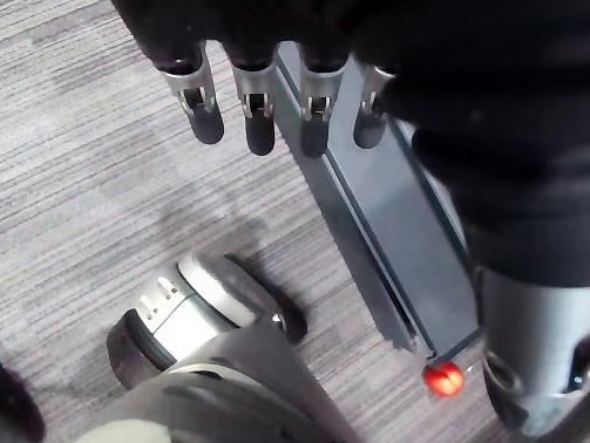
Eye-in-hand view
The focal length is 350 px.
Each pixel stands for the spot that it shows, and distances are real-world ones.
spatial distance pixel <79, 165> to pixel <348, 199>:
0.391 m
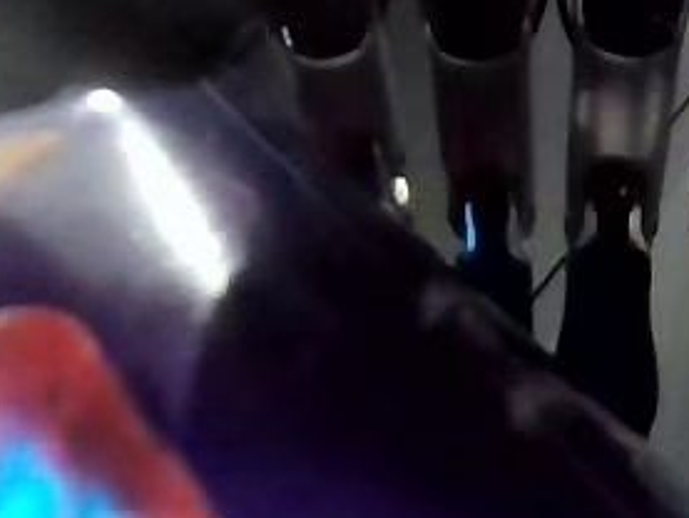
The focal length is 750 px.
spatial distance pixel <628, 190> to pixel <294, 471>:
0.076 m
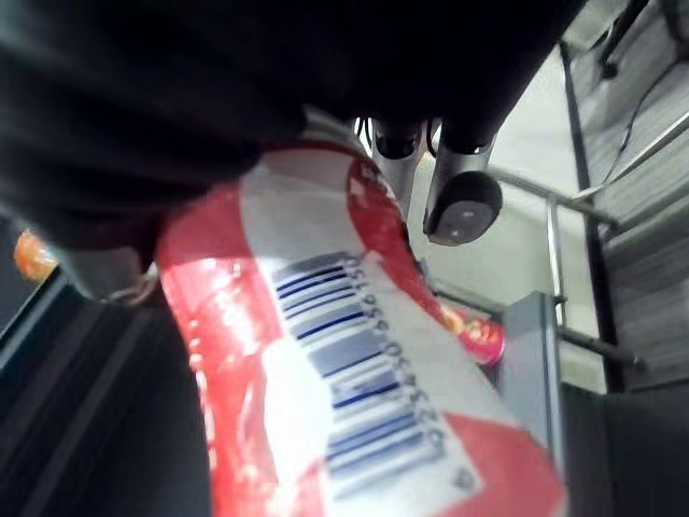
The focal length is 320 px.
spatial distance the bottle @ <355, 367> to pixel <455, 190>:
0.067 m
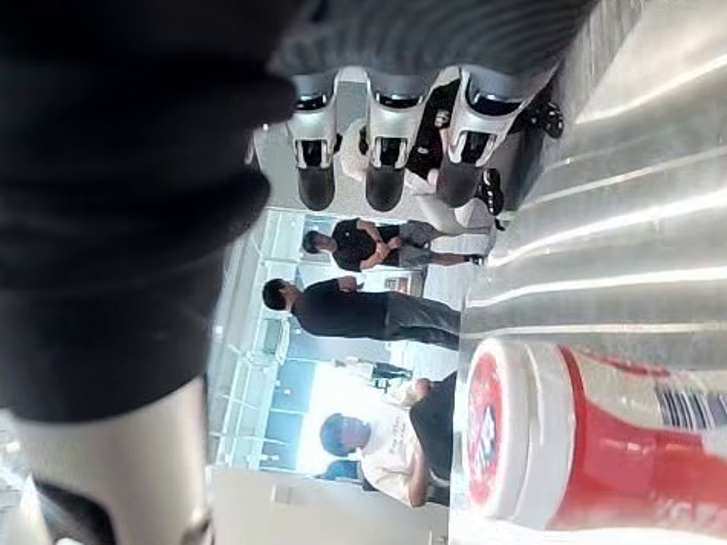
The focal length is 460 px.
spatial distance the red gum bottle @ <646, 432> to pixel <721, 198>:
0.138 m
